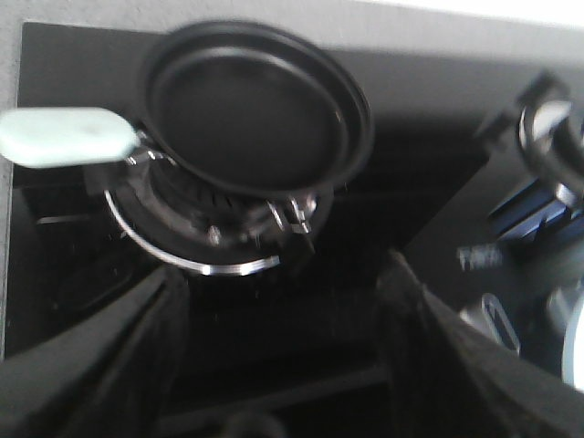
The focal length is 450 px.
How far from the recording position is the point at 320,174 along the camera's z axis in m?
0.317

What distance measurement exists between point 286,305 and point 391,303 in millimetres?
227

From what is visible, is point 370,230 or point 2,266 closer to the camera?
point 2,266

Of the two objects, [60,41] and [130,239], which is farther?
[60,41]

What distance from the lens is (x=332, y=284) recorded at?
35.0cm

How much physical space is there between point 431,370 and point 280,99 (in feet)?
0.942

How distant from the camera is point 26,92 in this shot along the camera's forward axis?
1.194ft

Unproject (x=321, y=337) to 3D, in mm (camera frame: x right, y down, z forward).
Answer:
(21, 100, 324)

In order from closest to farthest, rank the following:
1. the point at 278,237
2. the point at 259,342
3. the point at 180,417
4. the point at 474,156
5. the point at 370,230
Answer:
the point at 180,417 < the point at 259,342 < the point at 278,237 < the point at 370,230 < the point at 474,156

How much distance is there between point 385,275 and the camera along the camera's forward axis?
118 mm

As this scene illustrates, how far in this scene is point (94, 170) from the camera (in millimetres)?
288

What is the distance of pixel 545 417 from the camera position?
60mm

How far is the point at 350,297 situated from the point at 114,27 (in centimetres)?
33.3

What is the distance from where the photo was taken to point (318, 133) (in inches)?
13.44

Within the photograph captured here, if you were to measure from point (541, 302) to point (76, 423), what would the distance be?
418 mm

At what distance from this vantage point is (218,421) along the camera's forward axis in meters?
0.277

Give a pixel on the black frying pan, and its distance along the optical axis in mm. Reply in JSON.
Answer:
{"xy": [255, 109], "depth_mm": 336}

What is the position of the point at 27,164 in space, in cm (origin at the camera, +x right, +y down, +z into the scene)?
(-12.2, -1.6, 20.8)
